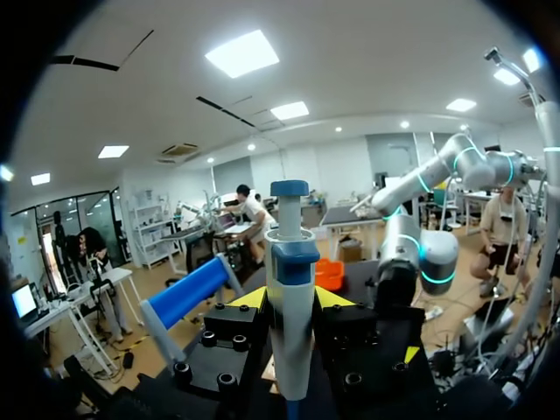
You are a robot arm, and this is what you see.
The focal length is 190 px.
| the surface at [151, 295] observed depth (centimetres) | 217 |
| which nearer the surface at [343, 202] vs the surface at [178, 288] | surface at [178, 288] |
| Distance (the surface at [323, 237], the surface at [326, 153]) (centimetres) | 268 |
| range to the surface at [407, 109] (centimetres) | 294 |
| the surface at [323, 237] distance from lens (centimetres) | 396 |
